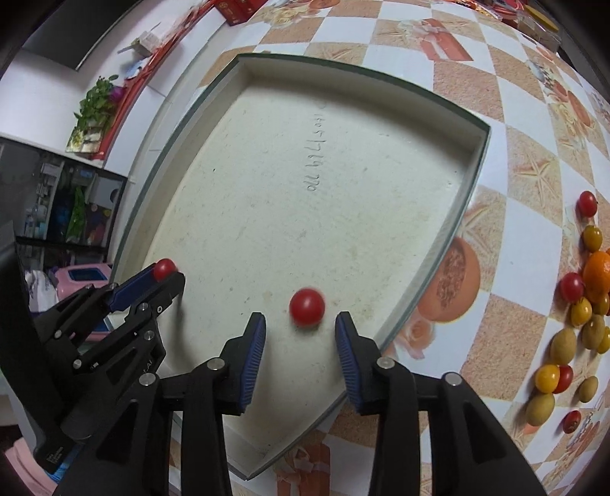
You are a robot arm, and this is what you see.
the point at (166,414) distance to camera: 60 mm
lens-to-point at (461,144) distance: 109 mm
measured distance the point at (421,198) to the point at (323,457): 190 mm
distance from camera to the point at (454,214): 110 mm
